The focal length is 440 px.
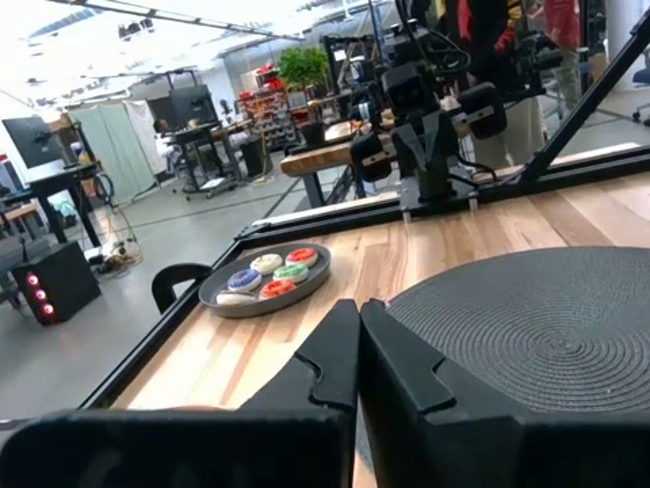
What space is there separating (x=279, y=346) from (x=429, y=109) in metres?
0.349

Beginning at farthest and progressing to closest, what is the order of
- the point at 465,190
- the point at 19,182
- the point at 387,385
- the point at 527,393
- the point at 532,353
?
the point at 19,182 > the point at 465,190 > the point at 532,353 > the point at 527,393 > the point at 387,385

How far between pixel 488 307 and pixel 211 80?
17.956 feet

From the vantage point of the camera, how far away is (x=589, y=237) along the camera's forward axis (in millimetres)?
531

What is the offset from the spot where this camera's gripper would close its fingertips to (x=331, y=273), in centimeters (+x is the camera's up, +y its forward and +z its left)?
(-2.3, 53.7, 0.1)

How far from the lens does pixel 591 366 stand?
1.109ft

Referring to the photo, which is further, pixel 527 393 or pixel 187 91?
pixel 187 91

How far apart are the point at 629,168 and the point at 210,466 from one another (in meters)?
0.814

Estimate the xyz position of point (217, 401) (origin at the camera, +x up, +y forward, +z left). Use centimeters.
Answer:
(-15.5, 42.7, 10.6)

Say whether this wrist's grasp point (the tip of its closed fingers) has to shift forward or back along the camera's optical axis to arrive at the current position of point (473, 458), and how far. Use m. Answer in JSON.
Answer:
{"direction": "back", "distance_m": 0.065}

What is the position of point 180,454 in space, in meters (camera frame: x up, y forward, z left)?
(-0.017, 0.034, 0.011)

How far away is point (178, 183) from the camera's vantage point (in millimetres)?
5291

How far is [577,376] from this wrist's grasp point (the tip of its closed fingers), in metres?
0.300

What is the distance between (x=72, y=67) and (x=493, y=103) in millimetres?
5527

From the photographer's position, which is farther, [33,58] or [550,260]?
[33,58]

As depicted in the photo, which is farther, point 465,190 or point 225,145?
point 225,145

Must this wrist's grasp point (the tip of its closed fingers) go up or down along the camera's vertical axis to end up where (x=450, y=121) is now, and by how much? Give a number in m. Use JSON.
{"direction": "up", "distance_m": 0.175}

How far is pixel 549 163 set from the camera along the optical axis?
70.3cm

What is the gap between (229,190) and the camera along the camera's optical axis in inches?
191.07

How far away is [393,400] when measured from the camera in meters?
0.072

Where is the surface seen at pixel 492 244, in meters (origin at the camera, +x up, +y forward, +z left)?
(-0.001, 0.588, -0.224)

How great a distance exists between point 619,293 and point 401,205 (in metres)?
0.399

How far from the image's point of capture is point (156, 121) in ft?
16.122

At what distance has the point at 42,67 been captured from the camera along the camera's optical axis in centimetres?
469.2

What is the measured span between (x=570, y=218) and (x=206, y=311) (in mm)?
521

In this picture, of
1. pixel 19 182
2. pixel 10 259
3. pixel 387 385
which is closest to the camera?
pixel 387 385

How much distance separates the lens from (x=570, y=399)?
31.4 centimetres
